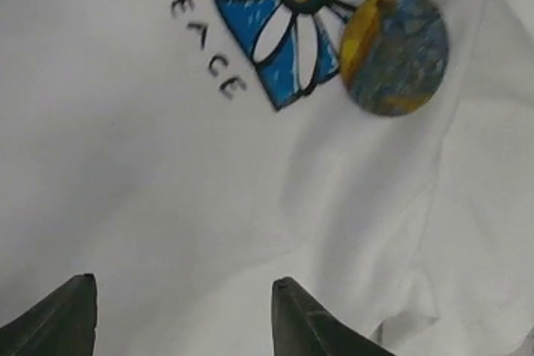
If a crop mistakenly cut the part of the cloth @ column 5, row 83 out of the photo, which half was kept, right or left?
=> right
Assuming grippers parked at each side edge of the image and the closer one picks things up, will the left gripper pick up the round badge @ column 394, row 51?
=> no
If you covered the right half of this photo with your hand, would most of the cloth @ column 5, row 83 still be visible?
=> yes
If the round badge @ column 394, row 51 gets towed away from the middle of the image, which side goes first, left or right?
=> right
